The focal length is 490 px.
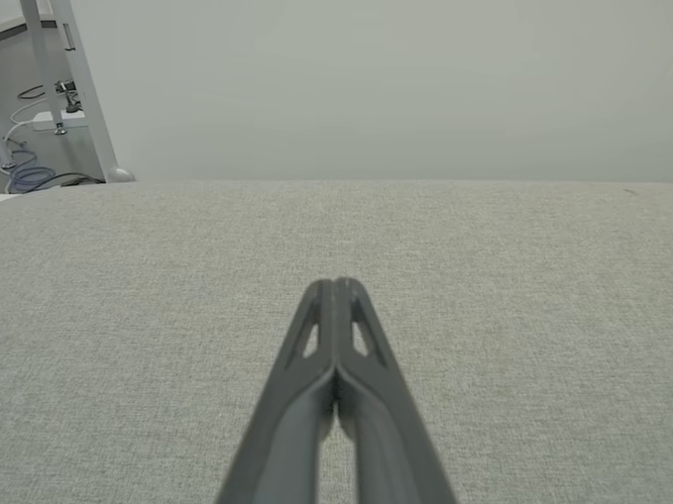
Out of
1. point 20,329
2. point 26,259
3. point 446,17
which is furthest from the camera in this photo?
point 446,17

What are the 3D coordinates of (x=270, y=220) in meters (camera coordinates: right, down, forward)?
(-0.056, -0.027, 0.397)

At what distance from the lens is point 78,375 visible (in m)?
0.265

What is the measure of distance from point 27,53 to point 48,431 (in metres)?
2.832

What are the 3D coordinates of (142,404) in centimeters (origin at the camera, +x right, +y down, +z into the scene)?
(-10.4, 8.1, 25.0)

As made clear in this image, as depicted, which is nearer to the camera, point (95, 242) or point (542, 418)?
point (542, 418)

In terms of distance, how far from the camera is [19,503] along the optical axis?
20.8 cm

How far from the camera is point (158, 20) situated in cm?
61.3

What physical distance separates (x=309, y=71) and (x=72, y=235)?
38.1 centimetres

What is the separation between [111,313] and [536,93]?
1.871 feet

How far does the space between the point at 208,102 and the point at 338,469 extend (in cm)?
58.3

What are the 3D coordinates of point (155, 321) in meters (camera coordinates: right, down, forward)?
(-0.115, 0.044, 0.299)

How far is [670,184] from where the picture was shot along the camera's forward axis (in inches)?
18.92

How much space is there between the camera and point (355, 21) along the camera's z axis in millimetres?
594

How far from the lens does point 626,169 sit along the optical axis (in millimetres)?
683

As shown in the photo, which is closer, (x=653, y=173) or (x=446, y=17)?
(x=446, y=17)

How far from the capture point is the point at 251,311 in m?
0.305

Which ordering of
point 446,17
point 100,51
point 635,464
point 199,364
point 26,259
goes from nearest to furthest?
point 635,464, point 199,364, point 26,259, point 446,17, point 100,51

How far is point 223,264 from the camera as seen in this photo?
34.4 centimetres

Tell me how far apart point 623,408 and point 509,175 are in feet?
1.652

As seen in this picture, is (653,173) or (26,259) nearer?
(26,259)

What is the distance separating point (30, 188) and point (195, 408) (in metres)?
1.275

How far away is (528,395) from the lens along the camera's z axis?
9.95 inches
